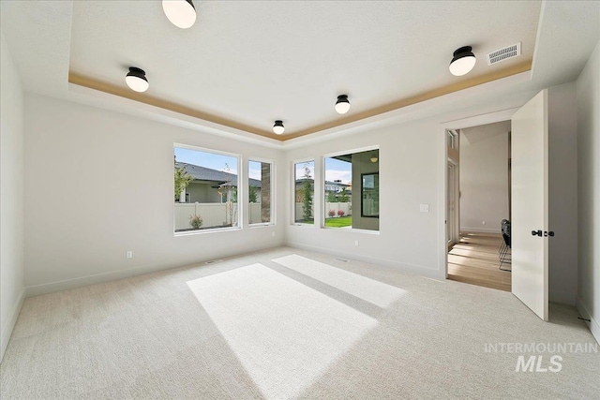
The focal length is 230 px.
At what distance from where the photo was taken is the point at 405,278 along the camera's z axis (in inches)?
150

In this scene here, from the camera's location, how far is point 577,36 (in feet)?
6.72

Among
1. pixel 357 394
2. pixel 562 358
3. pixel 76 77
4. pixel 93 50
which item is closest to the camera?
pixel 357 394

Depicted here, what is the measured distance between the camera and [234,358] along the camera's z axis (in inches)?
75.1

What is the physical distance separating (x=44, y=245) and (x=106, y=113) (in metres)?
2.08

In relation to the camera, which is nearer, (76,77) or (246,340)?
(246,340)

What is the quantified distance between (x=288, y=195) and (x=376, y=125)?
2952 mm

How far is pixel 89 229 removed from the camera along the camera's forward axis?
3510 millimetres

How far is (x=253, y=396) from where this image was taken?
153cm

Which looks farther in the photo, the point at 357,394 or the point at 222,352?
the point at 222,352

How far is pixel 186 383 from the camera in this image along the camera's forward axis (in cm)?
164

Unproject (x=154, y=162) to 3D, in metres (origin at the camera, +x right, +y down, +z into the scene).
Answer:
(-2.59, -0.67, 4.16)

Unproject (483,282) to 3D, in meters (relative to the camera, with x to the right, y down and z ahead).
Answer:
(2.86, 1.29, 3.64)

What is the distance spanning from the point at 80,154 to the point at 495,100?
6050 millimetres

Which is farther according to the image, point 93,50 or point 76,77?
point 76,77

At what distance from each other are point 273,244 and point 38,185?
4.37 meters

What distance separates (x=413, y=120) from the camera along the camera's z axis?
4.15m

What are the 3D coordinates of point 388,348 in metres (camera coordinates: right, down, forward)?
(0.77, 1.29, 2.02)

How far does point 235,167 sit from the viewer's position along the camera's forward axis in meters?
5.57

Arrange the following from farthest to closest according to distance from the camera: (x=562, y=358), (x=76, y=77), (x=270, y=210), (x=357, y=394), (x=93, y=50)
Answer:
(x=270, y=210) → (x=76, y=77) → (x=93, y=50) → (x=562, y=358) → (x=357, y=394)

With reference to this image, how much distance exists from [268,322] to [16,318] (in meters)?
2.65

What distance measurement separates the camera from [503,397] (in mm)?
1519

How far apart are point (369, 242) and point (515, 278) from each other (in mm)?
2191
